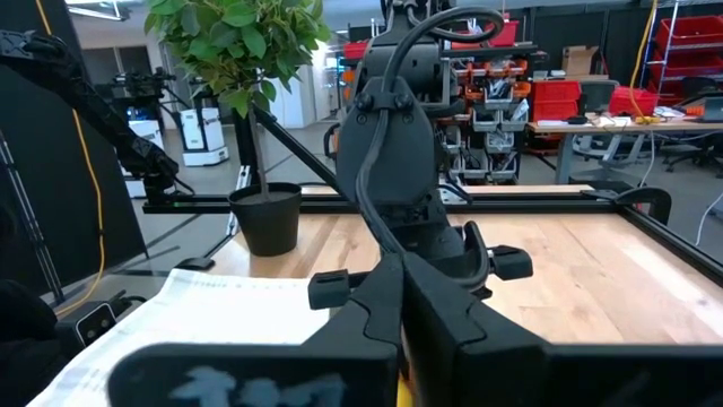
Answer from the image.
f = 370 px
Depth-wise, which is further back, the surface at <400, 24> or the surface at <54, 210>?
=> That's the surface at <54, 210>.
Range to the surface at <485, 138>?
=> I'd estimate 246.5 centimetres.
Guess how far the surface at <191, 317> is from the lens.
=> It's about 44.3 centimetres away.
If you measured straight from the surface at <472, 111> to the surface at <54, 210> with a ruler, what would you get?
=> Best guess: 270.1 centimetres.
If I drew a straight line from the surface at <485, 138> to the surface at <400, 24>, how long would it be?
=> They're about 231.4 centimetres apart.
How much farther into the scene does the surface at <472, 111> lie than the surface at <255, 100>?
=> Around 191.1 centimetres, I think.
